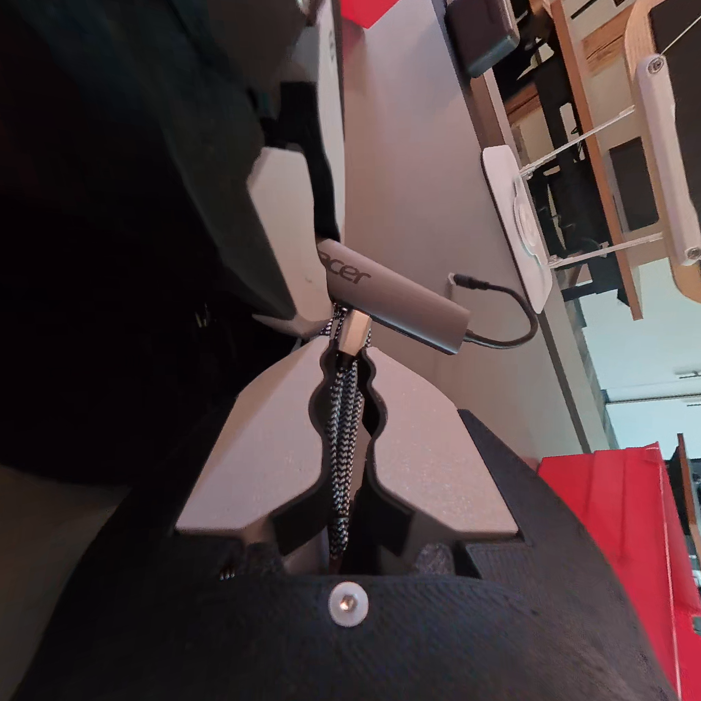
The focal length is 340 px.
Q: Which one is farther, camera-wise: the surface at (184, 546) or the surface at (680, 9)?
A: The surface at (680, 9).
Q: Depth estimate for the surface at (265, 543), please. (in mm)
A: Approximately 59 mm.
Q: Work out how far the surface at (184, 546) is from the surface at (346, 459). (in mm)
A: Approximately 81 mm.
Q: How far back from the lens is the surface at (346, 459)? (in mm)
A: Approximately 134 mm.
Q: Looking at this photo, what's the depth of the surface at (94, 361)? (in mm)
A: Approximately 93 mm.
